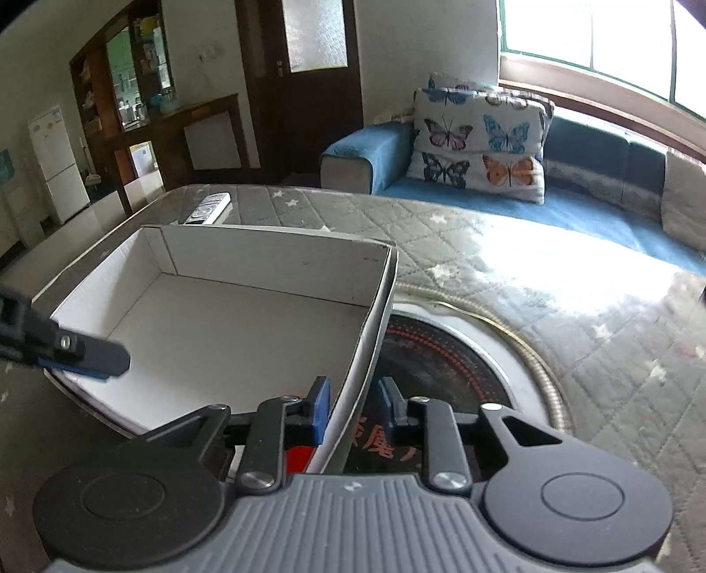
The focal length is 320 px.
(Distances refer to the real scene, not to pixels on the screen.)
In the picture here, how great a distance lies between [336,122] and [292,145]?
0.435 meters

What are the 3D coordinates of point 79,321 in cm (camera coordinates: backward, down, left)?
(-24.1, 1.7, 27.0)

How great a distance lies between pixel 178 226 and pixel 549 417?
37.0 cm

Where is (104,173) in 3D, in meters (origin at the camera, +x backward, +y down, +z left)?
(-3.096, -1.708, 3.204)

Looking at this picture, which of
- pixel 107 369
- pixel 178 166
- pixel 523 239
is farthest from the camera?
pixel 178 166

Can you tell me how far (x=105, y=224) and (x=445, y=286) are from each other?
3839mm

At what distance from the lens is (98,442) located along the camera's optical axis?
197mm

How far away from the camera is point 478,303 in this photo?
29.3 centimetres

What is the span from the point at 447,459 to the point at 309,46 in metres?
2.593

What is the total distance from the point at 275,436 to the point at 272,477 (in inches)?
0.64

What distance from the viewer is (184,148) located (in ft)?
7.962

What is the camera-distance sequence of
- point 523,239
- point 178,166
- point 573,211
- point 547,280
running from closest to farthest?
point 547,280 → point 523,239 → point 573,211 → point 178,166

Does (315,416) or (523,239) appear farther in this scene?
(523,239)

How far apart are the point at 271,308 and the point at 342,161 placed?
0.979m

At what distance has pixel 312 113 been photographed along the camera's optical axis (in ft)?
6.634

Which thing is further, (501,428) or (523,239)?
(523,239)

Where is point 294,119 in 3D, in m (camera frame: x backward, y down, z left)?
(-2.105, -1.354, 0.421)

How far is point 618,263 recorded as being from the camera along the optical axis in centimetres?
32.4

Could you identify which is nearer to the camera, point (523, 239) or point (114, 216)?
point (523, 239)

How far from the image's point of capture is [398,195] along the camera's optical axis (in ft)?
4.029

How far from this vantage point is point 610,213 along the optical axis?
111.8cm

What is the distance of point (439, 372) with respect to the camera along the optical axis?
0.799ft

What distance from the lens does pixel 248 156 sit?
7.512ft
